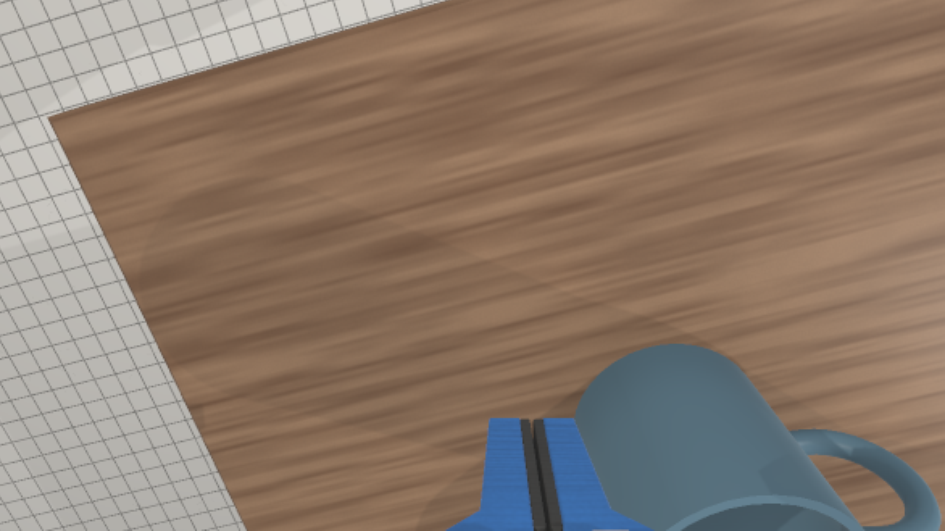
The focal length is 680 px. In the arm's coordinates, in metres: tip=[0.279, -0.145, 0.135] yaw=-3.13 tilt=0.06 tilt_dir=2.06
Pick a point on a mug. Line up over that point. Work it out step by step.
Mug: pixel (723, 452)
Spot straight below the gripper: (488, 204)
Offset right in the image ≈ 0.069 m
Offset up in the image ≈ -0.062 m
Image right, in the arm's axes = (cos(yaw), sin(yaw)) = (cos(-3.13), sin(-3.13)) = (-1.000, -0.012)
Image up, in the arm's axes = (-sin(yaw), cos(yaw)) = (0.012, -1.000)
Move = offset right × image right + offset up × image up = 0.069 × (-1.000, -0.012) + (-0.062) × (0.012, -1.000) = (-0.070, 0.061) m
Target = tip + move = (0.279, -0.145) + (-0.070, 0.061) = (0.209, -0.084) m
Length of the move = √((-0.070)² + 0.061²) = 0.093 m
Lined up already (within 0.02 m)? 0.093 ≥ 0.02, so no
